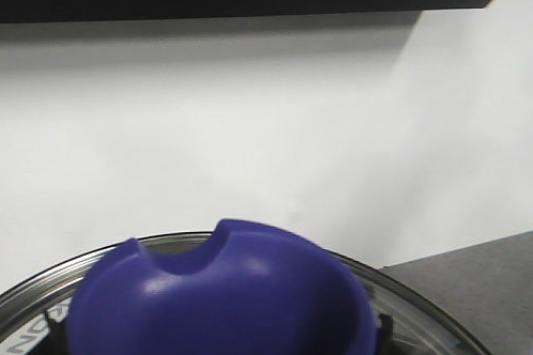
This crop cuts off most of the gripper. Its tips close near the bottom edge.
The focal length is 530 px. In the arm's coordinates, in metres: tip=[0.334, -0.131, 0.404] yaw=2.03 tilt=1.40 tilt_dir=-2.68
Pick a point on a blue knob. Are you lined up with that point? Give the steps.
Blue knob: pixel (219, 332)
Spot straight below the gripper: (218, 348)
Error right in the picture ≈ 0.000 m
Error up in the picture ≈ -0.004 m
Picture right, in the arm's axes = (cos(yaw), sin(yaw)) = (cos(2.03), sin(2.03)) = (-0.443, 0.896)
Picture up, in the arm's axes = (-sin(yaw), cos(yaw)) = (-0.896, -0.443)
Move = error right × picture right + error up × picture up = 0.000 × (-0.443, 0.896) + (-0.004) × (-0.896, -0.443) = (0.004, 0.002) m
Target = tip + move = (0.334, -0.131) + (0.004, 0.002) = (0.338, -0.129) m
Length of the move = √(0.004² + 0.002²) = 0.004 m
Lined up (within 0.02 m)? 0.004 < 0.02, so yes
